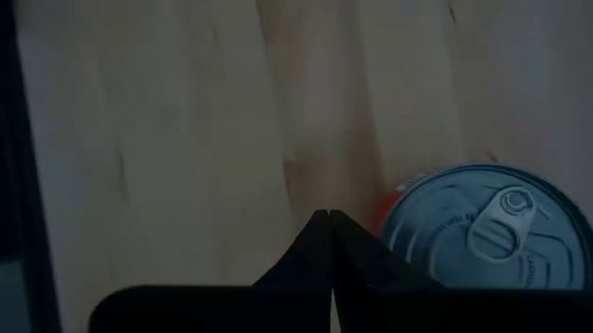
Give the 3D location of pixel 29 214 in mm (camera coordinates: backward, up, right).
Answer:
(-174, -27, -157)

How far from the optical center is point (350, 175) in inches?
5.93

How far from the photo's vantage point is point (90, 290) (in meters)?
0.169

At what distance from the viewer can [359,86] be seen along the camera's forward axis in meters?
0.150

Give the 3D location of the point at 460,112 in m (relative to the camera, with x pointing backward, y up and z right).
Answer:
(-0.144, 0.027, 0.078)

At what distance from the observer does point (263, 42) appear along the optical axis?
0.513 ft

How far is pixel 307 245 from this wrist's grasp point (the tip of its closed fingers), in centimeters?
3.7

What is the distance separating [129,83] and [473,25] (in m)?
0.181

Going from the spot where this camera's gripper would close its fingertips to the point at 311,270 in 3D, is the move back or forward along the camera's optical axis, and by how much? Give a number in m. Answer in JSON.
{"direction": "back", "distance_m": 0.048}

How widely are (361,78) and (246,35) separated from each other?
0.065 metres

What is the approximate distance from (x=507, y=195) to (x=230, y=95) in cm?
13.6

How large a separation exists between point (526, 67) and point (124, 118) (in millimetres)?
207

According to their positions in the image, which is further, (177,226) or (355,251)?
(177,226)

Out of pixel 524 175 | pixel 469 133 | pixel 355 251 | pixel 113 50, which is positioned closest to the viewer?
pixel 355 251

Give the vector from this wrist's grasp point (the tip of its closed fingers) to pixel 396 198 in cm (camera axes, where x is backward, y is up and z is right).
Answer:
(-2.1, 0.6, 3.1)

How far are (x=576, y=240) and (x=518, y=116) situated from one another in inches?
2.28

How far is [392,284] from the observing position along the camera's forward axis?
0.184 feet

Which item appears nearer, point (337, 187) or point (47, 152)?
point (337, 187)

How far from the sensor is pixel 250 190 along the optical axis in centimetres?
15.7

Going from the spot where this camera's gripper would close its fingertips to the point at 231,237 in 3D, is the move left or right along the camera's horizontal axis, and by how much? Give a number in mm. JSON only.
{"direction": "left", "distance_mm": 46}

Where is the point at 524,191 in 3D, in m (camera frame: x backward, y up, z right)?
(-0.122, -0.009, 0.092)

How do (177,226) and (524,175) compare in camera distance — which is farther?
(177,226)

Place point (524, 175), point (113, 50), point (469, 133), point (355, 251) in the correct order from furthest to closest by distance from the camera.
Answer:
point (113, 50), point (469, 133), point (524, 175), point (355, 251)

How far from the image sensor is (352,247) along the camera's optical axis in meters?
0.073

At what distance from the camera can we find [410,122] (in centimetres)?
14.7

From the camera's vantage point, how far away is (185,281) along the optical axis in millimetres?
162

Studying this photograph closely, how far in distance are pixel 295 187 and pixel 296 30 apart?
81mm
